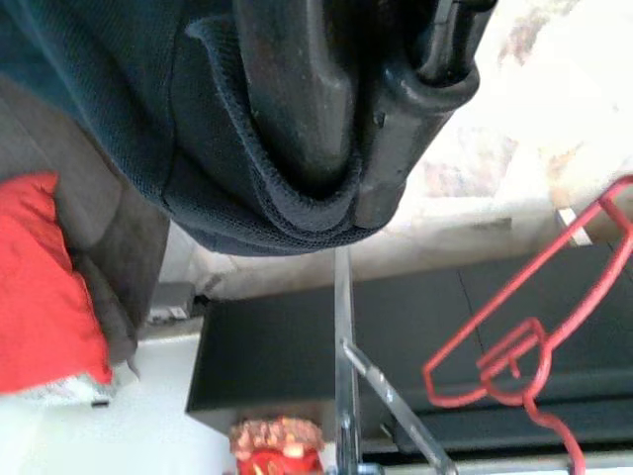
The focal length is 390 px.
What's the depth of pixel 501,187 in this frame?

About 107.1 cm.

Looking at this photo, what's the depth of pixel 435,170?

About 103.5 cm.

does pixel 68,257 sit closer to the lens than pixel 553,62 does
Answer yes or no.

Yes.

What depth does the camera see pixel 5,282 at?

About 53.2 cm.

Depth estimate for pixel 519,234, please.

About 120.0 cm.

